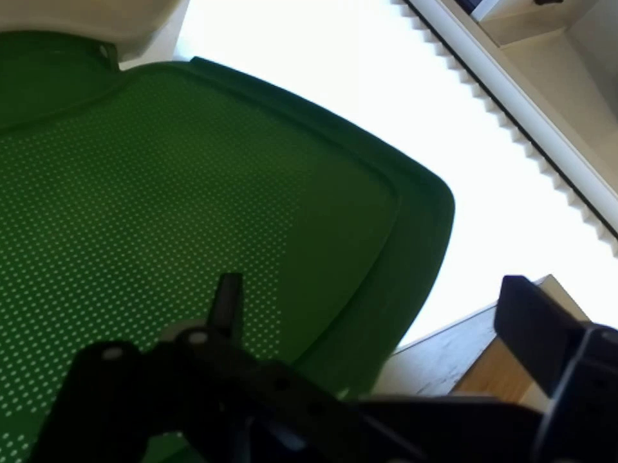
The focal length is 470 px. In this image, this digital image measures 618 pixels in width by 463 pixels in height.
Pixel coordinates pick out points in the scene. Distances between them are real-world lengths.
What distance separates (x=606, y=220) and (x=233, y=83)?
1.391m

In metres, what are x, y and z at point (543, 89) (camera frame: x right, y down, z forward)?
(0.705, -0.430, 1.474)

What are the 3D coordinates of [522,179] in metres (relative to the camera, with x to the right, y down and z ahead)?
(0.570, -0.141, 1.307)

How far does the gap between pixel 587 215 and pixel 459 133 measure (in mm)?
435

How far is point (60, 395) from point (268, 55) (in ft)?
3.635

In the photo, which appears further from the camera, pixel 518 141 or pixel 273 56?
pixel 518 141

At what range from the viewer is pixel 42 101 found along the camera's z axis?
23.5cm

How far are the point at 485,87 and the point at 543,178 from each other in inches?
12.81

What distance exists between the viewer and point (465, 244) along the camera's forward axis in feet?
3.561

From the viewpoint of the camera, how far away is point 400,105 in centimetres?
122.9

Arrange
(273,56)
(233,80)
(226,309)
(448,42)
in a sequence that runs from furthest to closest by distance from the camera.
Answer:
(448,42)
(273,56)
(233,80)
(226,309)

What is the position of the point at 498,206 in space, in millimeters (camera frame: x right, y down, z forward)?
(469, -63, 1207)

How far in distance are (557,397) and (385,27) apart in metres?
1.433

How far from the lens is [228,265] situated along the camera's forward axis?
0.218 metres

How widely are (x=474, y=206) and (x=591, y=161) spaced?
1.473ft

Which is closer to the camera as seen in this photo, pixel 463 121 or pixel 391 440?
pixel 391 440

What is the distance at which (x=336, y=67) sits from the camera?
118.9cm

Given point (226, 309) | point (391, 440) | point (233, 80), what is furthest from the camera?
point (233, 80)

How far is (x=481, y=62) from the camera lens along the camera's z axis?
56.25 inches

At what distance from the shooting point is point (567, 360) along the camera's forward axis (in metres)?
0.127

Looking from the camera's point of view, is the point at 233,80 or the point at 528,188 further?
the point at 528,188

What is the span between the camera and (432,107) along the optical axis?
1288mm

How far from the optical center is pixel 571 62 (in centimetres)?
168.2
